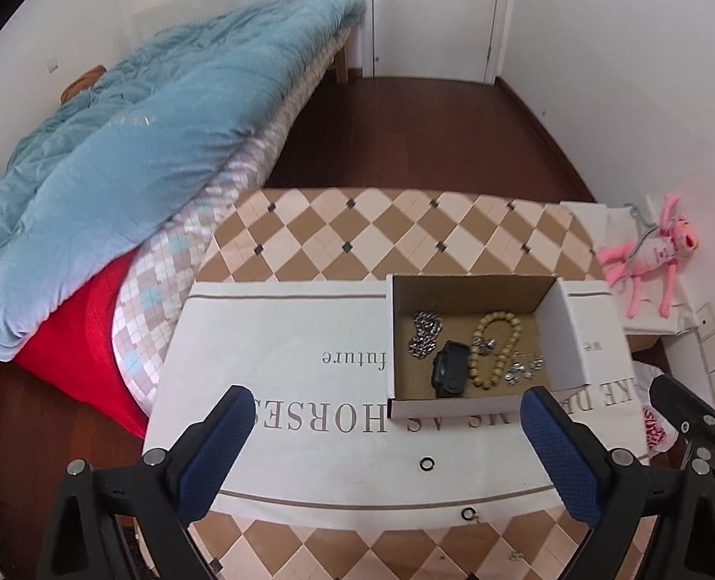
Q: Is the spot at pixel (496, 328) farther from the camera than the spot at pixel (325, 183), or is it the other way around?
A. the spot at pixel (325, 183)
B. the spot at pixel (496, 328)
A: A.
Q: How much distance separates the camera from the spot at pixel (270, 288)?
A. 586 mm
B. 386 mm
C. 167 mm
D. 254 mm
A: B.
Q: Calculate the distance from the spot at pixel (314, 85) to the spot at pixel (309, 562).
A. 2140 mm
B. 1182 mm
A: B.
